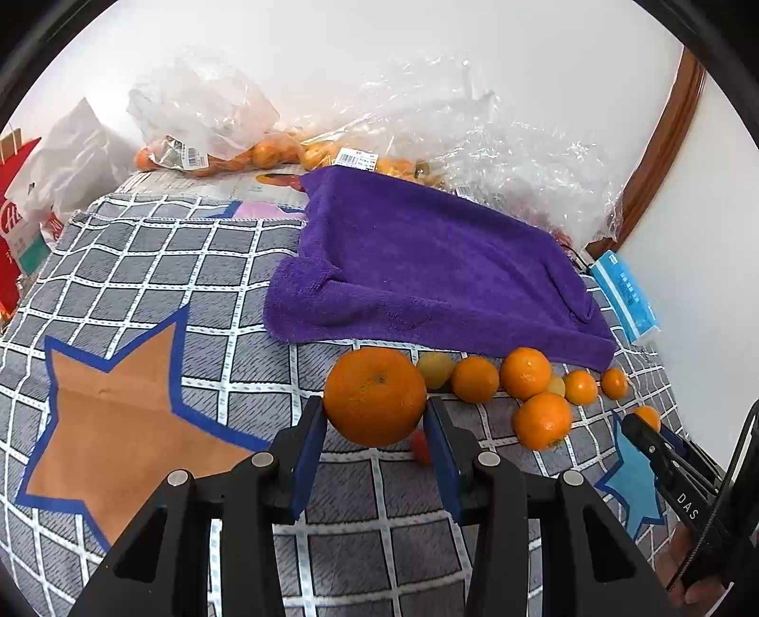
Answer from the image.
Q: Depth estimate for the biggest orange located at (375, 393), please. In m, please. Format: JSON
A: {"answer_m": 0.101}
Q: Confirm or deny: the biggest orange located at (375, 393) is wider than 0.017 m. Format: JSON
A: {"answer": true}
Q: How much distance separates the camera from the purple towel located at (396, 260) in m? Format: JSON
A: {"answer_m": 0.259}
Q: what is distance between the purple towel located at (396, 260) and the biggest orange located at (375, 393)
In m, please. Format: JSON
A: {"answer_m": 0.181}
